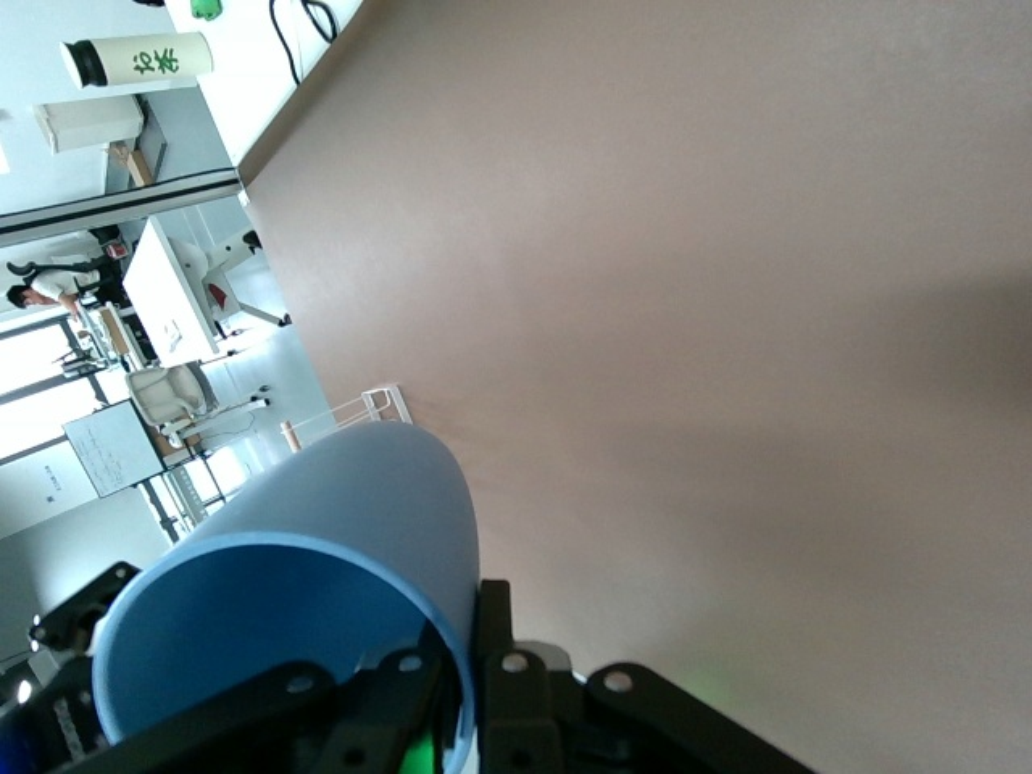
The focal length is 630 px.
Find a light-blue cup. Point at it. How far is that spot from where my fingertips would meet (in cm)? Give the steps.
Where the fingertips would meet: pixel (479, 616), depth ≈ 16.4 cm
Light-blue cup: pixel (345, 549), depth ≈ 11.0 cm
Forward = object depth - fingertip depth = 11.0 - 16.4 = -5.4 cm
Right of the fingertips ≈ -2.0 cm
Down from the fingertips ≈ -3.1 cm
Total distance = √(forward² + right² + down²) = √((-5.4)² + (-2.0)² + (-3.1)²) = 6.5 cm
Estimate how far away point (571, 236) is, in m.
0.573
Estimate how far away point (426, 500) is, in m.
0.147
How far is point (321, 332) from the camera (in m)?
1.209
